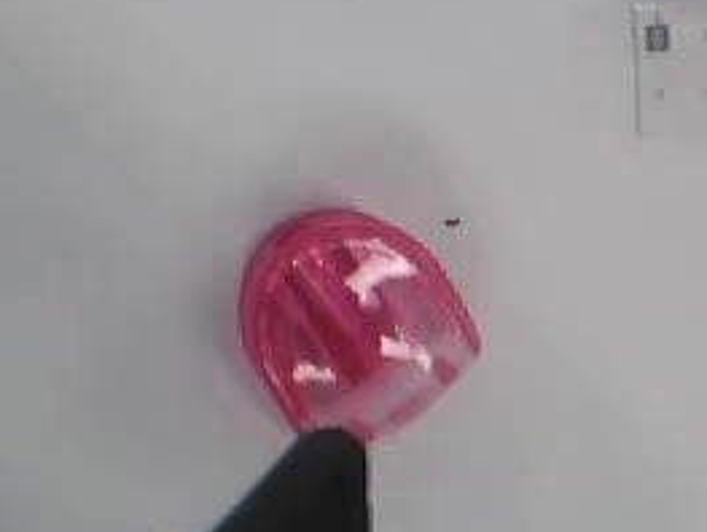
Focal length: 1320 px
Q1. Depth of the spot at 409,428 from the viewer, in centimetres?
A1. 25

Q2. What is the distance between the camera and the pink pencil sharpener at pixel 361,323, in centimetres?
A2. 23

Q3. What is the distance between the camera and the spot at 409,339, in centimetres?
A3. 23

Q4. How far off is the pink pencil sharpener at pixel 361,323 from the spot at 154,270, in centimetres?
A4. 4

